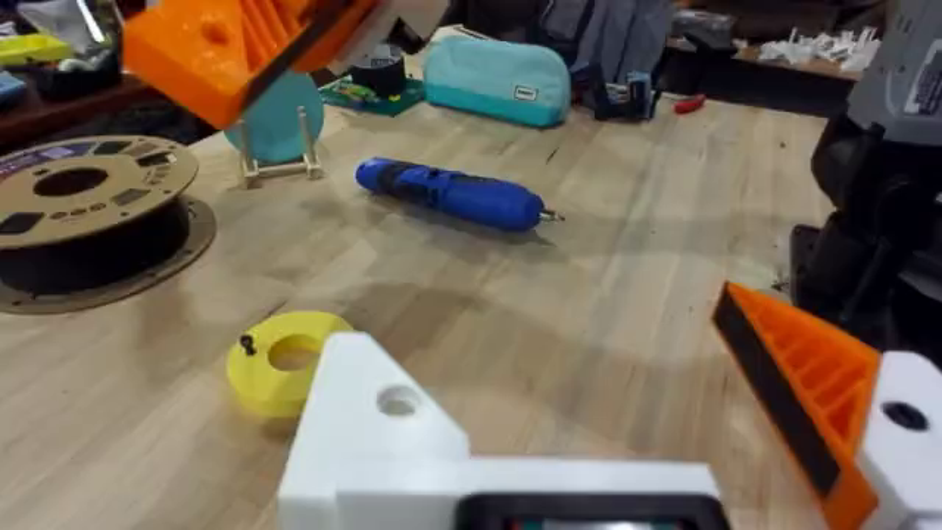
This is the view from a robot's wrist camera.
(1) What does the screwdriver measure across, in cm?
Solution: Approx. 4.5 centimeters.
(2) Find the real distance, not the image one, between the screw near (x=246, y=343) and the screwdriver near (x=448, y=195). In cm, please.
Solution: Approx. 24.6 centimeters.
(3) What's the camera depth reading for the screwdriver, in cm?
Solution: Approx. 53.1 centimeters.
(4) What is the length of the screwdriver at its widest or tallest, whichever is longer, in cm?
Solution: Approx. 21.3 centimeters.
(5) Work out how far the screw is from the camera's viewpoint. In cm, please.
Solution: Approx. 36.4 centimeters.
